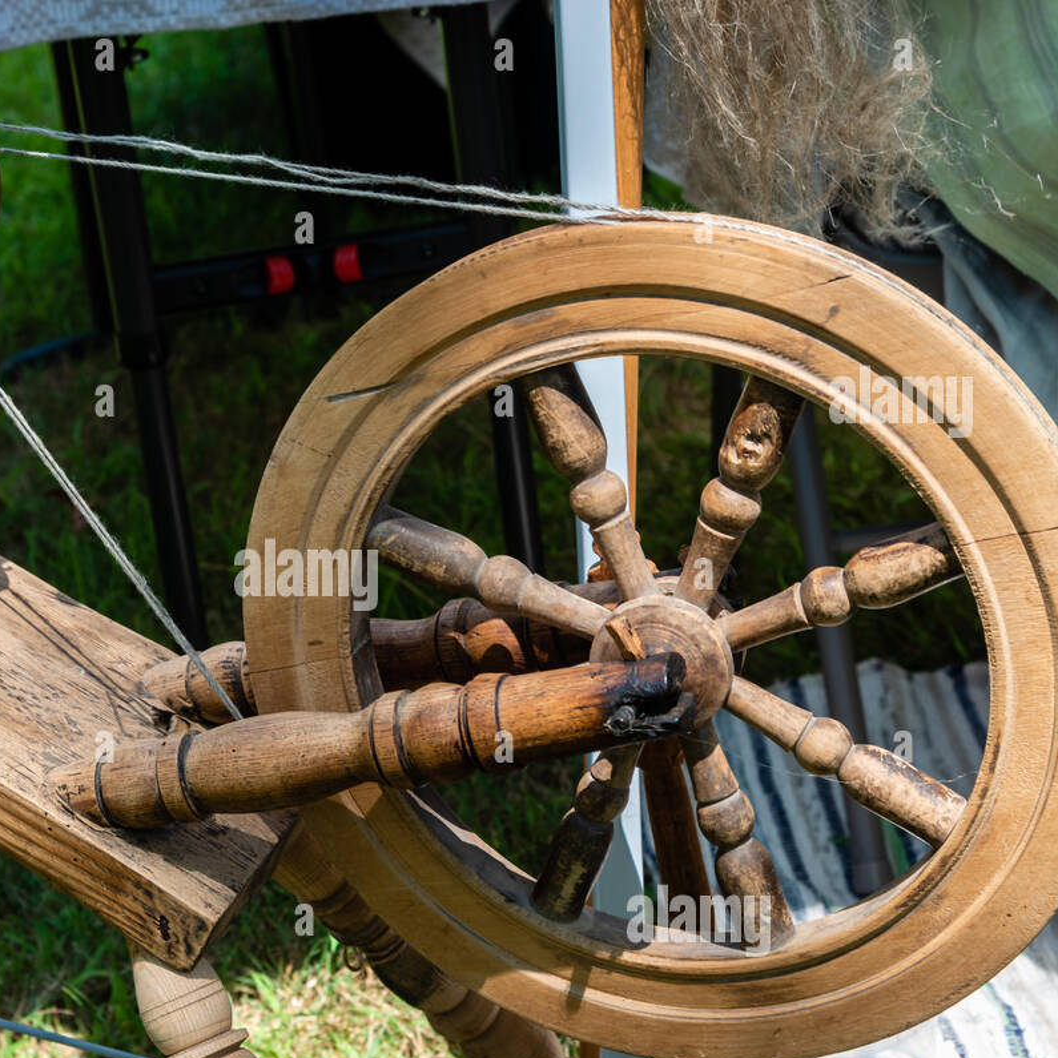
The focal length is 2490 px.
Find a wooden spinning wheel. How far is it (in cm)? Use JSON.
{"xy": [980, 540], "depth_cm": 134.9}
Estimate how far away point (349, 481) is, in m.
1.440
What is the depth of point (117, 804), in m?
1.462
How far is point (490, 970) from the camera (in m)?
1.495
